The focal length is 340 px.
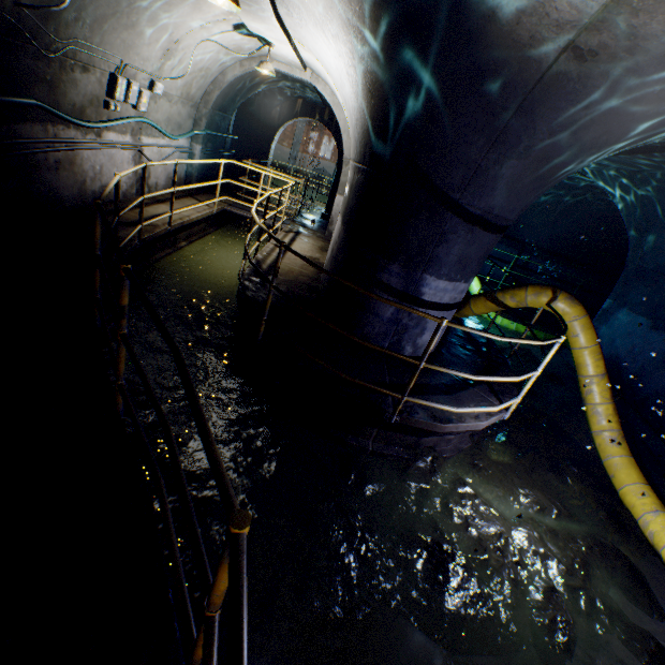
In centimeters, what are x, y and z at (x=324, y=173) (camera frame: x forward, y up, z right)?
(2962, 1384, -70)

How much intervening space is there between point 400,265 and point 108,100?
6.06 metres

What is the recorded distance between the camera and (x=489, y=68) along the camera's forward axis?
2.94 metres

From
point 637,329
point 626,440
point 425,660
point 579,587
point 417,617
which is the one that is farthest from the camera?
point 637,329

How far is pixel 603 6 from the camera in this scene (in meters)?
2.31

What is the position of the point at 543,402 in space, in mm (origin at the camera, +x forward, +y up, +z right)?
(7415, -1508, 4542)

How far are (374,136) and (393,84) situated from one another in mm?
667

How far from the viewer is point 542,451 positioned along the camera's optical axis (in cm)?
530

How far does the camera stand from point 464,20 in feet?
8.95

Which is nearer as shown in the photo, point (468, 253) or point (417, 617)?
point (417, 617)

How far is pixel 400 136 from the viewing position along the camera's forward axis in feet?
12.8

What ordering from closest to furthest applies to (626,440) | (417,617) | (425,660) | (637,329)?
1. (425,660)
2. (417,617)
3. (626,440)
4. (637,329)

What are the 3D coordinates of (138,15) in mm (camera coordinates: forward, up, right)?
(5351, 4993, -3048)

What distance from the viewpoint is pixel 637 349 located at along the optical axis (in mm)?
7443

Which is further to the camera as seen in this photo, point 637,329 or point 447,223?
point 637,329

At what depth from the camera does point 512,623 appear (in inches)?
126

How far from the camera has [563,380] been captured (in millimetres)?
8420

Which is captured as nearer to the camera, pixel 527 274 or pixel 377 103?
pixel 377 103

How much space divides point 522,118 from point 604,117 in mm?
727

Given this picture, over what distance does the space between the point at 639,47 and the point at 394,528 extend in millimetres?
4597

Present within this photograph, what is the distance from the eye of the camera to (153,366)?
15.6 ft

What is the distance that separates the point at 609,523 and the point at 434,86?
5.74 meters

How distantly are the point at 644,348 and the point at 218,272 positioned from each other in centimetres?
953
